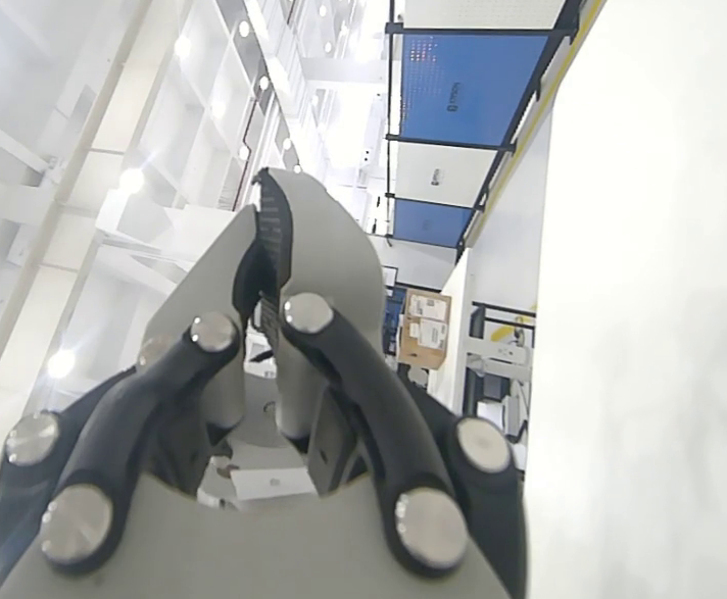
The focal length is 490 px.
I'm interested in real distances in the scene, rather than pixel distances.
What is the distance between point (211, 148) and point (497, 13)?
648.5cm

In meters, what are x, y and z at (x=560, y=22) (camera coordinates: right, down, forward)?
(1.123, -1.603, 2.675)

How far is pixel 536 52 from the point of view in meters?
2.901

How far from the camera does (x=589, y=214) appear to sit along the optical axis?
0.472 metres

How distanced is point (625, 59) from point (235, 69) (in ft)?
28.858

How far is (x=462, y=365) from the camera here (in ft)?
5.118

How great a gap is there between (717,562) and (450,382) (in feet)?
4.349

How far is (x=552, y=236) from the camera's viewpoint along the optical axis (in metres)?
0.578

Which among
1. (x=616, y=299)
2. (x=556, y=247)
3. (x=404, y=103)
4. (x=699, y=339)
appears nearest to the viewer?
(x=699, y=339)

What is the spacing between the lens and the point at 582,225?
0.489 m

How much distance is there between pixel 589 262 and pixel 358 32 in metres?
8.294

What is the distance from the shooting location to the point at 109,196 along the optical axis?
19.149ft

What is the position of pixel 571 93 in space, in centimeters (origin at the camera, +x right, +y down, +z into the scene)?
(24.5, -25.0, 57.4)

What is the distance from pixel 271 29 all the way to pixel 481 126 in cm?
574.3

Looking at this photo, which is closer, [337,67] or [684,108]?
[684,108]

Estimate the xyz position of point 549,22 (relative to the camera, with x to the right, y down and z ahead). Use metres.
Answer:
(1.072, -1.611, 2.679)

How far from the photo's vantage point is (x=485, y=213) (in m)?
4.644

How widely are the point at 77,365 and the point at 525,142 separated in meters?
6.626

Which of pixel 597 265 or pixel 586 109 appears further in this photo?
pixel 586 109

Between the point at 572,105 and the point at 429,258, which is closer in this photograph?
the point at 572,105

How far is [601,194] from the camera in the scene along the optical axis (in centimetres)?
45.1

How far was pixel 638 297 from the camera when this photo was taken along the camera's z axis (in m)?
0.370

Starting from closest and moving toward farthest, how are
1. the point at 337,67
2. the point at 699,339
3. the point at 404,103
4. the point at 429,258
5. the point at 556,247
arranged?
the point at 699,339, the point at 556,247, the point at 404,103, the point at 429,258, the point at 337,67
